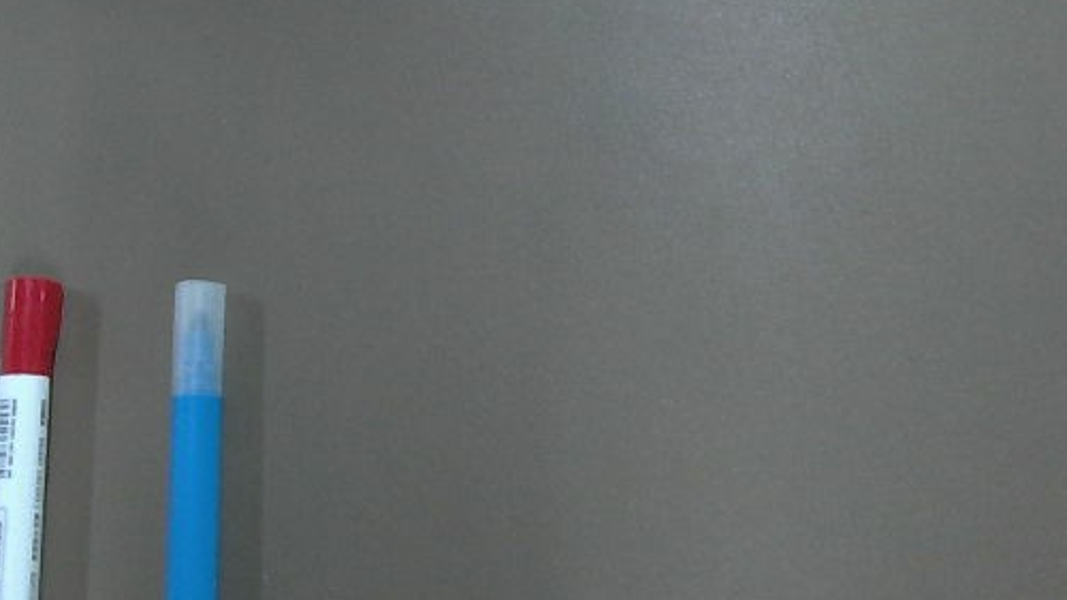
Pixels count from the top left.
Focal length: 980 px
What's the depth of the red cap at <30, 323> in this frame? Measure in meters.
Around 0.310m.
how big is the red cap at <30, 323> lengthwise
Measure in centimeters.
Around 3.0cm.
